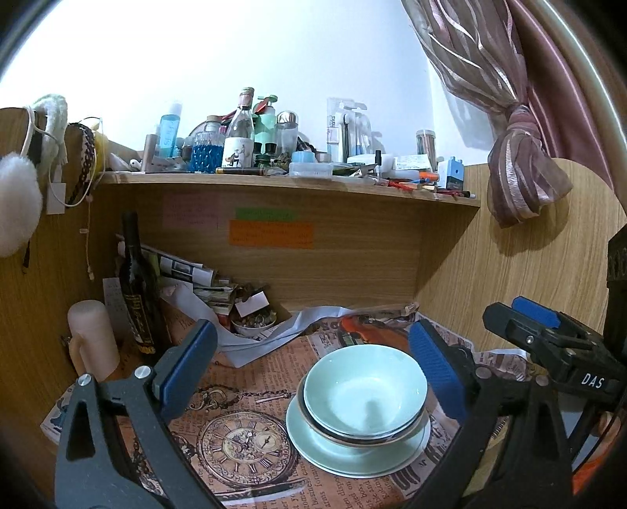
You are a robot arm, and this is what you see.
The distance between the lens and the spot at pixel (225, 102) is 0.490 m.
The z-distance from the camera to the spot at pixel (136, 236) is 0.315 m.
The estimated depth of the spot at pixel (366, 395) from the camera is 0.275 m.
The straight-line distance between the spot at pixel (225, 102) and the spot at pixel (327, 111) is 0.256 m.
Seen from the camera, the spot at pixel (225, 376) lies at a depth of 0.369 m.
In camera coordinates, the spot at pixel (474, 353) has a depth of 0.389 m.
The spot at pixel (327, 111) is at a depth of 0.496 m.
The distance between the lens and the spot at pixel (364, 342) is 0.531 m.
